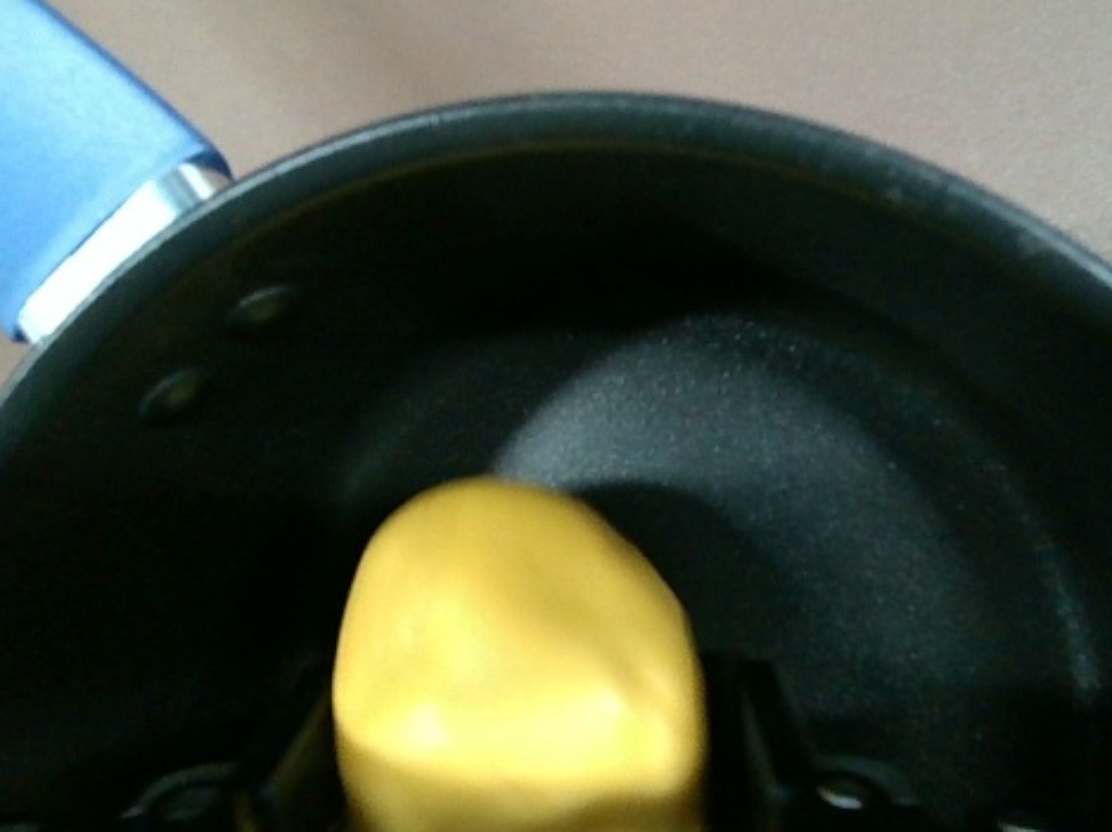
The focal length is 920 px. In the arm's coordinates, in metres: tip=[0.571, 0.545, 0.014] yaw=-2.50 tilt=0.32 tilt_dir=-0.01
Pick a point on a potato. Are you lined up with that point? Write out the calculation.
Potato: at (515, 707)
Spot straight below the gripper: (543, 700)
Gap right in the image ≈ 0.010 m, ignoring height (the point only appears left of the landing spot because of the viewpoint)
Gap up in the image ≈ 0.012 m
Image right, in the arm's axes = (cos(yaw), sin(yaw)) = (cos(-2.50), sin(-2.50)) = (-0.801, -0.598)
Image up, in the arm's axes = (-sin(yaw), cos(yaw)) = (0.598, -0.801)
Move = gap right × image right + gap up × image up = 0.010 × (-0.801, -0.598) + 0.012 × (0.598, -0.801) = (-0.001, -0.016) m
Target = tip + move = (0.571, 0.545) + (-0.001, -0.016) = (0.570, 0.529) m
Distance to move = √((-0.001)² + (-0.016)²) = 0.016 m
Lined up (within 0.02 m)? 0.016 < 0.02, so yes
